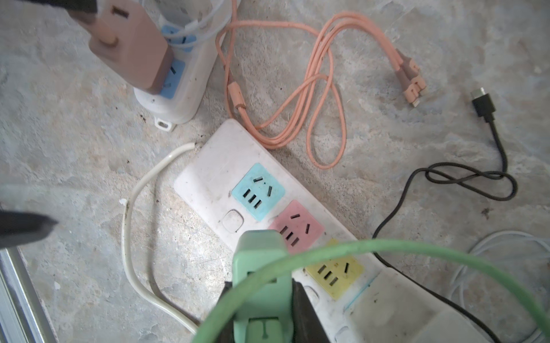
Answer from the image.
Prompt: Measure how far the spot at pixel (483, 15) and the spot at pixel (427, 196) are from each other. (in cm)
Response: Roughly 16.6 cm.

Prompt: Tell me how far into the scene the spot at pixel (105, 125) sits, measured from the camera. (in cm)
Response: Depth: 20.7 cm.

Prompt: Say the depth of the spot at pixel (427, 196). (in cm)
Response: 17.9 cm, roughly.

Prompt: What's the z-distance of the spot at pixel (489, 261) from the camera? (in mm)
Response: Roughly 173 mm.

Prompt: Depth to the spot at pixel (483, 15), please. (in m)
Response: It's roughly 0.181 m from the lens.

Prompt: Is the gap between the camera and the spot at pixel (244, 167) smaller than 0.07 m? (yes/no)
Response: No.

